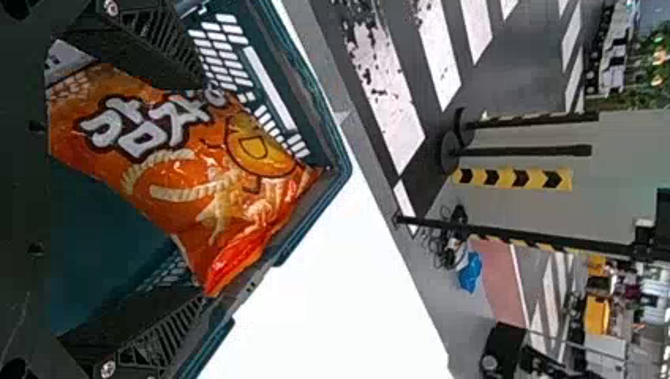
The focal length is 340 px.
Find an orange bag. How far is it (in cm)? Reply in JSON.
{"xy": [177, 149], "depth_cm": 26.0}
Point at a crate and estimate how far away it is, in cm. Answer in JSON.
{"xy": [136, 281], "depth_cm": 31.8}
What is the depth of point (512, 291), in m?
4.26
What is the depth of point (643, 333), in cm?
912.0
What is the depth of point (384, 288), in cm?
68.7
